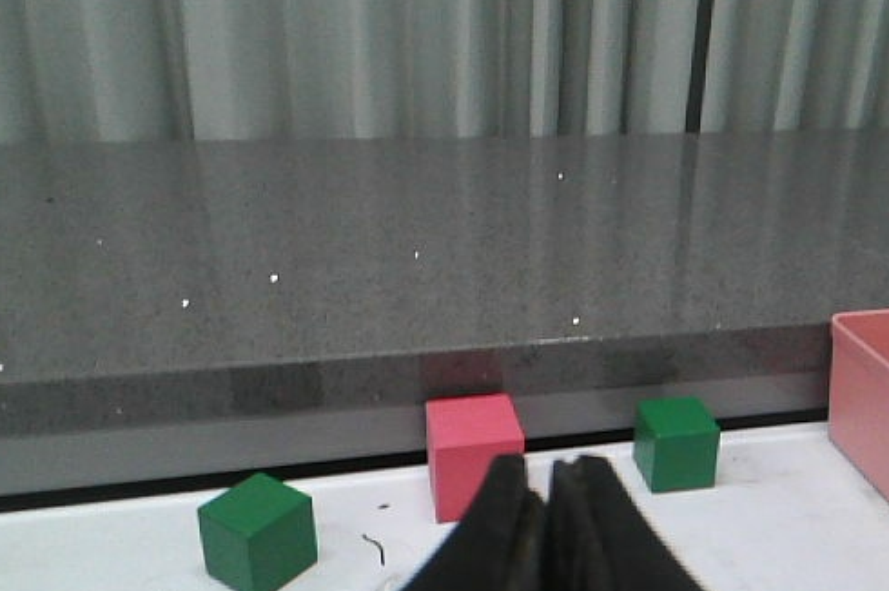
To get the green cube seen at x=258, y=537 to the pink cube seen at x=472, y=430, which way does it have to go in the frame: down or up?
Up
Estimate the width of the green cube seen at x=258, y=537: is it above 50 mm? (Y/N)
Y
Moving the pink cube seen at x=472, y=430 toward the green cube seen at x=258, y=537: is that a move to the left or to the right in this view?
Left
